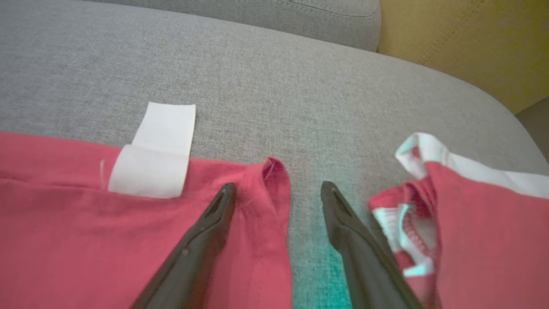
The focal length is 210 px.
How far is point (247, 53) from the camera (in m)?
0.157
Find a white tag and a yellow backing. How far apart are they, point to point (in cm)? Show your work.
White tag: at (158, 155), depth ≈ 9.7 cm
Yellow backing: at (463, 43), depth ≈ 28.1 cm
Offset across the image ≈ 36.1 cm
Depth offset = 28.1 - 9.7 = 18.4 cm
Total distance = sqrt(offset across the image^2 + depth offset^2) = sqrt(36.1^2 + 18.4^2) = 40.5 cm
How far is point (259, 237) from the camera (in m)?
0.085
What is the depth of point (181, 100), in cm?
12.1
